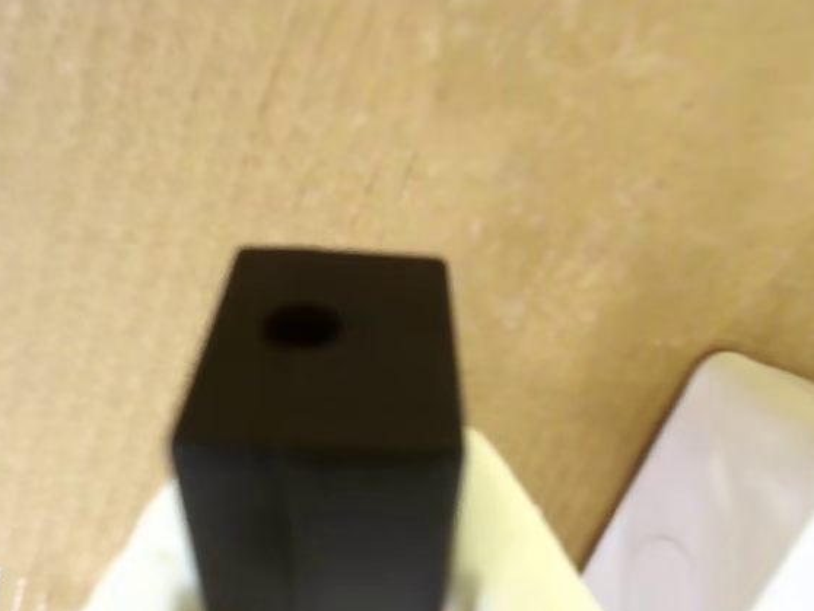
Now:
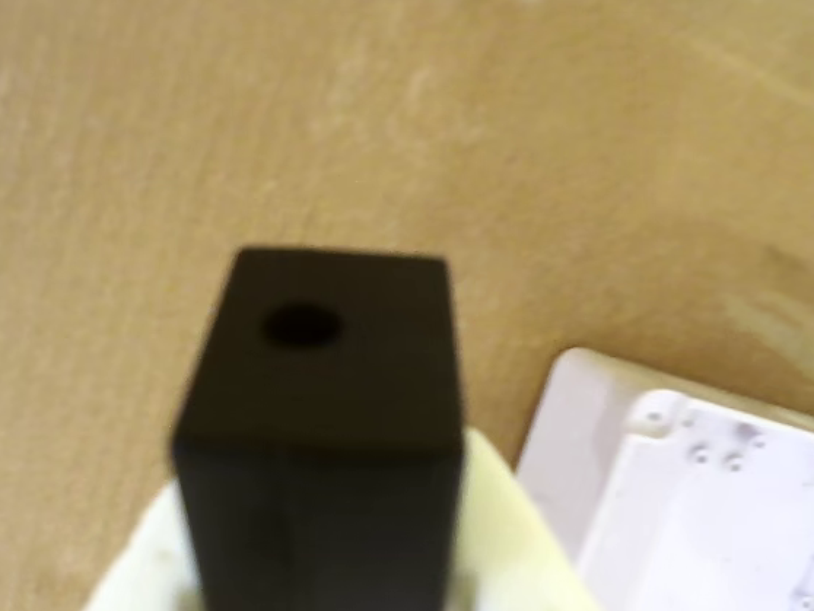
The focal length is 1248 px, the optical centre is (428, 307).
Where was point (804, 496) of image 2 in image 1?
out of view
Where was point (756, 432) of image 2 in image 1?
out of view
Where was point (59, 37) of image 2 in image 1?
out of view
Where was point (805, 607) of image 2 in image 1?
out of view
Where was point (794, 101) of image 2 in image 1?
out of view
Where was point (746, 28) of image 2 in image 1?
out of view
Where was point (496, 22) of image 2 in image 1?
out of view
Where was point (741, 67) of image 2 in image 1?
out of view
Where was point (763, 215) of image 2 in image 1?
out of view
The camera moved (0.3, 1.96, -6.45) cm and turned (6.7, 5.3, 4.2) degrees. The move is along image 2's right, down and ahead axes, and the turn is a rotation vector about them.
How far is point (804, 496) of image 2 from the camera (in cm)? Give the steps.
In image 1: out of view, so can't triangulate
Depth ≈ 31.0 cm
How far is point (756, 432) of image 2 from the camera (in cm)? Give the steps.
In image 1: out of view, so can't triangulate
Depth ≈ 29.8 cm
